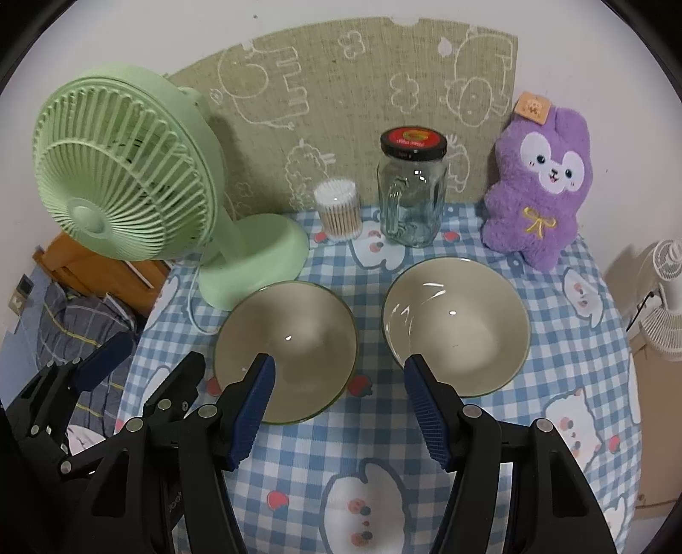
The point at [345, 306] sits 8 inches from the camera.
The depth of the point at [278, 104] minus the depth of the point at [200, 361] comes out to 5 inches.
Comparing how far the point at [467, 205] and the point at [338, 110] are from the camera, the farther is the point at [467, 205].
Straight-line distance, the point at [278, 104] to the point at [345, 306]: 11 inches.
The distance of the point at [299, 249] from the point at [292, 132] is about 6 inches.
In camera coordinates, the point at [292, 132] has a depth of 12 inches.
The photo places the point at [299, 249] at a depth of 13 inches.
